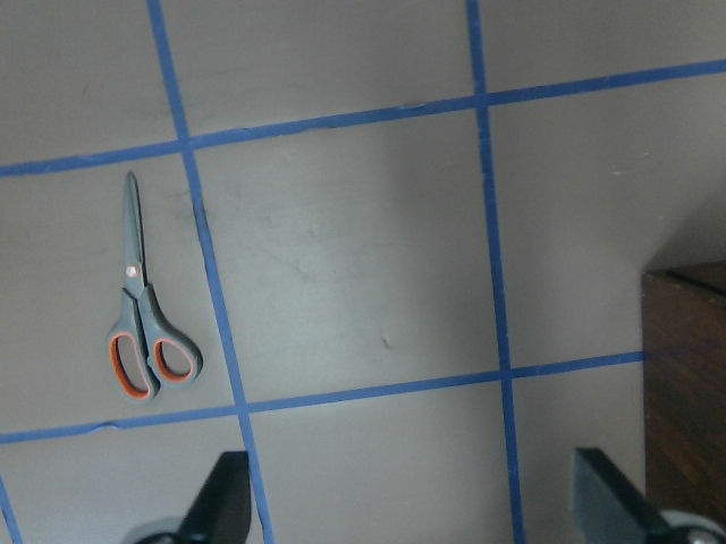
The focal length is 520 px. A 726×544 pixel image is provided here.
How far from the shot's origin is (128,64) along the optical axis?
41.2 cm

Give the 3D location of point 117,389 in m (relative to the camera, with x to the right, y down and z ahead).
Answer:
(-0.226, 0.107, 0.473)

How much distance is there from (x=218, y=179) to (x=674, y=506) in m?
0.481

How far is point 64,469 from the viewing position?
1.614 feet

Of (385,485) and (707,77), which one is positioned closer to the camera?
(707,77)

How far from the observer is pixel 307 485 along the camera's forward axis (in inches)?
19.66

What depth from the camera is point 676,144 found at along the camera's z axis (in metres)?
0.431

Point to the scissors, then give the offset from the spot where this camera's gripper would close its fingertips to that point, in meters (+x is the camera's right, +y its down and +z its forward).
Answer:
(142, 328), offset (-0.209, -0.008, 0.299)

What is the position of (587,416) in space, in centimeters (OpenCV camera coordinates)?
(20.3, 13.5, 48.5)

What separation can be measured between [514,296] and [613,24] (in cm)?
23.0

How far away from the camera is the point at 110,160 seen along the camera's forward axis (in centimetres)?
42.8

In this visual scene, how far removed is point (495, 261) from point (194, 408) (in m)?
0.301

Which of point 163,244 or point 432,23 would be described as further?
point 163,244

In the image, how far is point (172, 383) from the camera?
0.466m

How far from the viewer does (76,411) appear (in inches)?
18.84

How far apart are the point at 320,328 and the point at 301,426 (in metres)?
0.098

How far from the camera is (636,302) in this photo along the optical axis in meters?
0.461
